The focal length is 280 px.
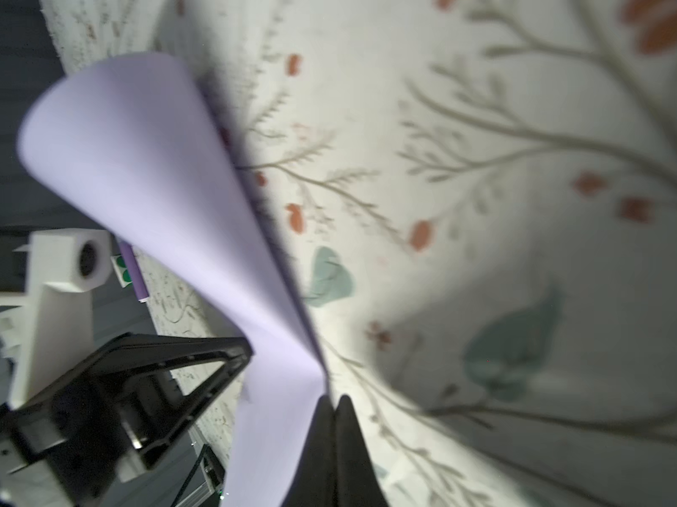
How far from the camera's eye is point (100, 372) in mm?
146

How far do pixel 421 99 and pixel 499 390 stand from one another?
0.225ft

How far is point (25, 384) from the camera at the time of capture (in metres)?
0.141

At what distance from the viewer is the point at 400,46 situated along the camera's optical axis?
0.208ft

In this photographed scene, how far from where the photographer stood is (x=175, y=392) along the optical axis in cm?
17.6

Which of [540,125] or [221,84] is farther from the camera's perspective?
[221,84]

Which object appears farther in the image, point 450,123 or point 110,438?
point 110,438

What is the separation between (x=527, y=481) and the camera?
74 millimetres

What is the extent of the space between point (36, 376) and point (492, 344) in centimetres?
21.0

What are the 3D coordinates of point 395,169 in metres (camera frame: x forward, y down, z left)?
(0.074, -0.020, -0.015)

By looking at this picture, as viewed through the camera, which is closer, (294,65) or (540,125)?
(540,125)

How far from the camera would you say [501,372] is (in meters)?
0.070

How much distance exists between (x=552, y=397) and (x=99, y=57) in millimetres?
389

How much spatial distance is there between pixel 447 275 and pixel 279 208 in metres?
0.073

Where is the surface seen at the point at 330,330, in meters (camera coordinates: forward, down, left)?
(0.117, 0.029, 0.003)

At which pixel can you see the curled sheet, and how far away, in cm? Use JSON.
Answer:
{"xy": [155, 175], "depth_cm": 10.5}

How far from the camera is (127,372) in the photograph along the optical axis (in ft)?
0.491

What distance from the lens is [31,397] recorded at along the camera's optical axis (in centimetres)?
13.6
